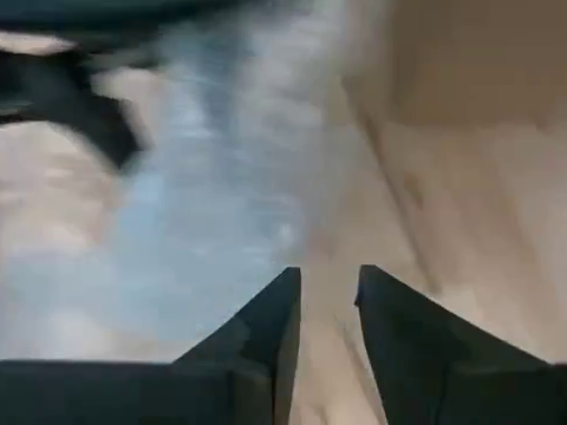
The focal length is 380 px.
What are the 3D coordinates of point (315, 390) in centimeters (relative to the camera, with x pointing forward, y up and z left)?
(26.9, -12.6, -2.3)

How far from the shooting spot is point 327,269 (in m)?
0.287

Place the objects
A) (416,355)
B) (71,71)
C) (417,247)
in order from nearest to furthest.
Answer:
(416,355)
(71,71)
(417,247)

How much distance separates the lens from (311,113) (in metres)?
0.316

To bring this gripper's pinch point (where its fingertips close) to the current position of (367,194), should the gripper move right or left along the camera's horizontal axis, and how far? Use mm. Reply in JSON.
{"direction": "right", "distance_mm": 53}

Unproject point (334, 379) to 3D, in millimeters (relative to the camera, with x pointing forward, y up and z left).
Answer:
(269, -119, -37)

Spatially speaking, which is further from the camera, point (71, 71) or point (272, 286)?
point (71, 71)

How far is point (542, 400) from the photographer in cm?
3.9

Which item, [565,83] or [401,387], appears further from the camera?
[565,83]

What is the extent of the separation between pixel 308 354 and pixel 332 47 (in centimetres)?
25.1

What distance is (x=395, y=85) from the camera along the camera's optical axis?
0.313 meters

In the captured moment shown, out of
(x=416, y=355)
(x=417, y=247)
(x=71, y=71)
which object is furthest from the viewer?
(x=417, y=247)

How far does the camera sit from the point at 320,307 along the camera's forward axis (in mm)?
281

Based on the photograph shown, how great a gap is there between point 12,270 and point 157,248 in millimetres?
125

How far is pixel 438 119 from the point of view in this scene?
0.991 ft

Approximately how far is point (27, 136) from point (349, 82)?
0.941 ft

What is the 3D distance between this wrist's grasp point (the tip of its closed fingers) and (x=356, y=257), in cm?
18.3

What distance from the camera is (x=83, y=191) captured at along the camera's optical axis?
0.325m

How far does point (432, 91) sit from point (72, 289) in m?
0.332

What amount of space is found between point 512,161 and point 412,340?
27.4 centimetres

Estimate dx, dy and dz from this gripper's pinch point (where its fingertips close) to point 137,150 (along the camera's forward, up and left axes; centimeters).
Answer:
(10.4, 5.3, 9.3)

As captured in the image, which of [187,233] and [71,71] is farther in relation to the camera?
[187,233]

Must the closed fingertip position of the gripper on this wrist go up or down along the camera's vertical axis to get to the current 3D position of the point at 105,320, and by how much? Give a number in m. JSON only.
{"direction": "down", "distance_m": 0.065}

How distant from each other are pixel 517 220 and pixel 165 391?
30.5 centimetres

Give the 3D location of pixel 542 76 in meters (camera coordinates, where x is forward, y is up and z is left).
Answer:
(0.299, 0.109, -0.207)

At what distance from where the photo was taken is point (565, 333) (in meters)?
0.258

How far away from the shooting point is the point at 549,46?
0.303 m
